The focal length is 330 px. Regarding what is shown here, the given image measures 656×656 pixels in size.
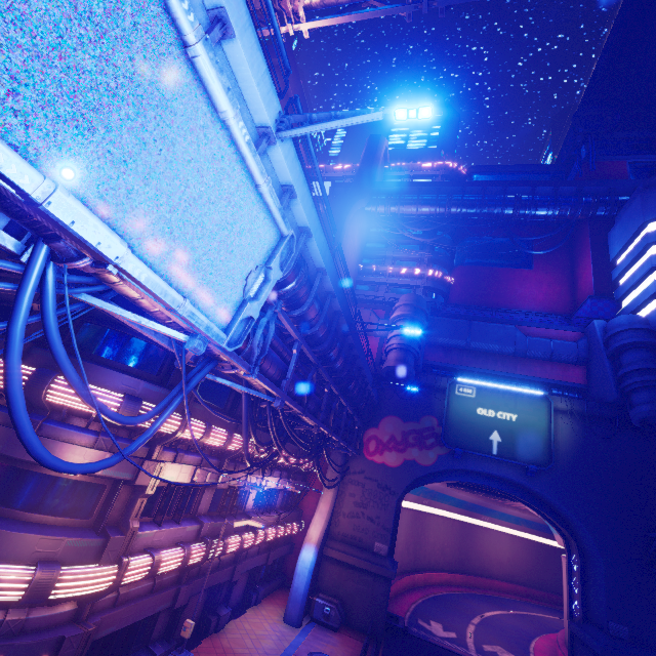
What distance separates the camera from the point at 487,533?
49.5 metres

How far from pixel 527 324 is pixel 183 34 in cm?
3402

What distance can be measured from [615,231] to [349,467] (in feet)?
121

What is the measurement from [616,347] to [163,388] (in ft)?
98.7

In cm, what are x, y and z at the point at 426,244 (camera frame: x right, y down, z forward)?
(1431, -1209, 4747)

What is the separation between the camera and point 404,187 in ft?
148

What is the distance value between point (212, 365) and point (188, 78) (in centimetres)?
647

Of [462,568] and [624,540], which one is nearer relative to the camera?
[624,540]

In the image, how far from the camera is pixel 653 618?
19516mm

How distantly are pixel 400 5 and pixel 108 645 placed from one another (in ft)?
79.0

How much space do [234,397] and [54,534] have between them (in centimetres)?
852

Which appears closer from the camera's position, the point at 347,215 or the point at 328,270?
the point at 328,270

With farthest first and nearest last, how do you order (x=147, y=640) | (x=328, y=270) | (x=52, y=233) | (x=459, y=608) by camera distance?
1. (x=459, y=608)
2. (x=147, y=640)
3. (x=328, y=270)
4. (x=52, y=233)

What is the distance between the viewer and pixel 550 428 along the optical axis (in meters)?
24.5

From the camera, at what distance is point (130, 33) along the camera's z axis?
3709 mm

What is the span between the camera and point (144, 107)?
13.3 ft

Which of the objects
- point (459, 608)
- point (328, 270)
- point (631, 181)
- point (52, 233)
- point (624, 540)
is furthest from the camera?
point (631, 181)

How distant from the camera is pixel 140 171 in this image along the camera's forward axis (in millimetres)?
4246

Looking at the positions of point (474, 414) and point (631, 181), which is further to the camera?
point (631, 181)

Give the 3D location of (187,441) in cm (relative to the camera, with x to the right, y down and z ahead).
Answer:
(-552, 444, 1284)

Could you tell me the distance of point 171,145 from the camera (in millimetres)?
4512

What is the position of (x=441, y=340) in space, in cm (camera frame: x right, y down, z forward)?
(1100, 124, 3184)

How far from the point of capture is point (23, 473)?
970cm
